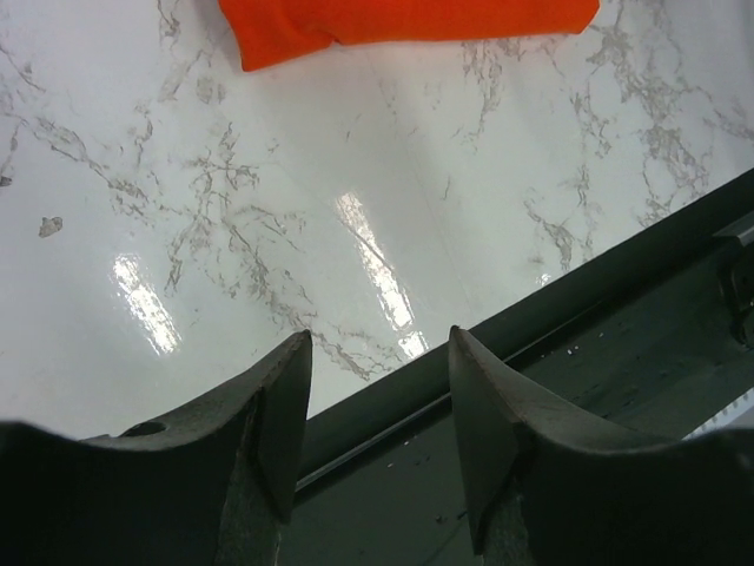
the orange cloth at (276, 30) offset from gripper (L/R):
Left 4.4 cm.
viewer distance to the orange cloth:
19.6 cm.
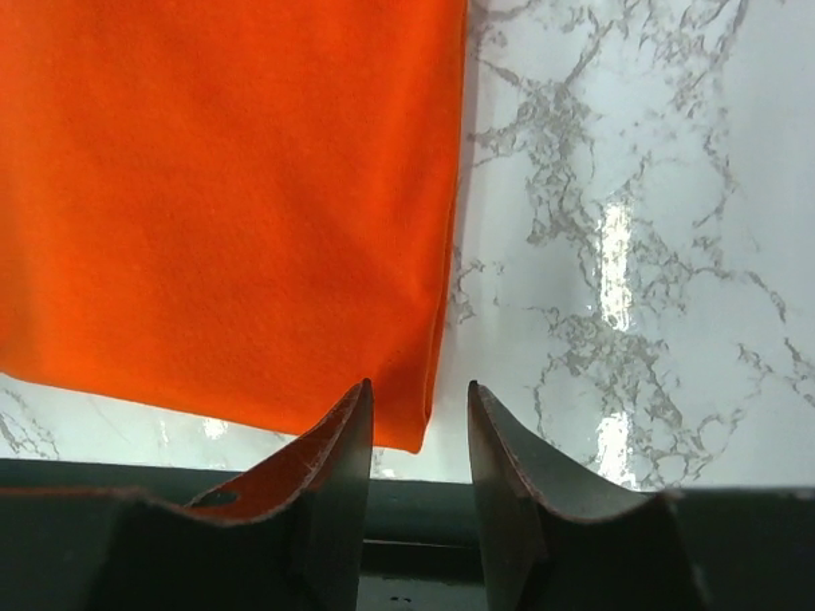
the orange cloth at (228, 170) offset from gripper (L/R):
Left 5.7 cm.
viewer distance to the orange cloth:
15.5 cm.
